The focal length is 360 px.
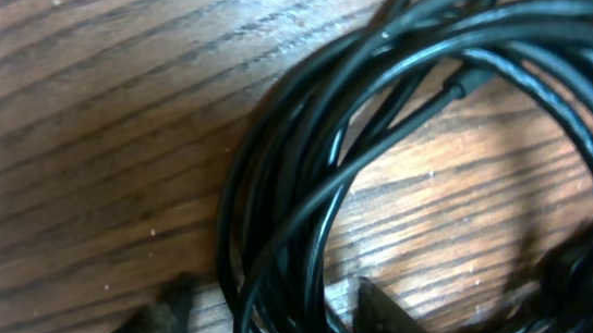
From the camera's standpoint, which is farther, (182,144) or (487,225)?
(487,225)

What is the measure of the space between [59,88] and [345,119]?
0.224ft

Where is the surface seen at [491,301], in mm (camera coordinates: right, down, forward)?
(64, 45, 119)

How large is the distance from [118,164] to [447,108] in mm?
90

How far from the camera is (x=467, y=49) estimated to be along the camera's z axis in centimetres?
8.6

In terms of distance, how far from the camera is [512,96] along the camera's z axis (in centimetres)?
10.6

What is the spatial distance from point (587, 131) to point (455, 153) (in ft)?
0.104

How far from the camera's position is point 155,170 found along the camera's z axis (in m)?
0.089

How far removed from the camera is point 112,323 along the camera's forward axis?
0.094 metres

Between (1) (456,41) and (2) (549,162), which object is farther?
(2) (549,162)

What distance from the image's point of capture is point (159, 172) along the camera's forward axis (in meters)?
0.089

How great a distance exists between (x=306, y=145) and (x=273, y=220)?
0.070 ft

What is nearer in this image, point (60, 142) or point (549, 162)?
point (60, 142)

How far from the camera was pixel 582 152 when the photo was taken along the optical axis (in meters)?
0.098

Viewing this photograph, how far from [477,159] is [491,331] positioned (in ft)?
0.198

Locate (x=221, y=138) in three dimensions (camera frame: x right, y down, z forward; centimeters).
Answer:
(-1.9, -0.7, 9.1)

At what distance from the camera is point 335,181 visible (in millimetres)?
85

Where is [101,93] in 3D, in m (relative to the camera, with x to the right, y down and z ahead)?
(-0.047, -0.018, 0.083)

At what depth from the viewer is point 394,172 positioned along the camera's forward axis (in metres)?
0.103

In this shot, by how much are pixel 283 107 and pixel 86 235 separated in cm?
6.1

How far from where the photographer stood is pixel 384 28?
0.280 feet
